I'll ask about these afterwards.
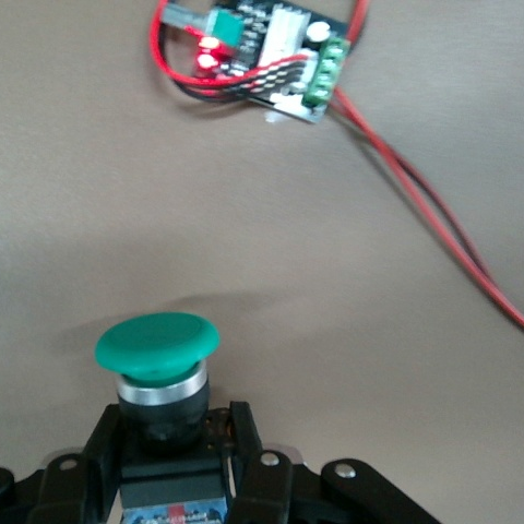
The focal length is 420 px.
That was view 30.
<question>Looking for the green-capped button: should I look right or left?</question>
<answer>left</answer>
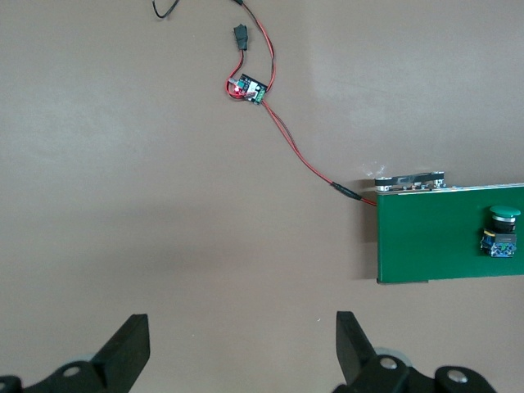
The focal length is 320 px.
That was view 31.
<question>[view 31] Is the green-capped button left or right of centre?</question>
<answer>right</answer>
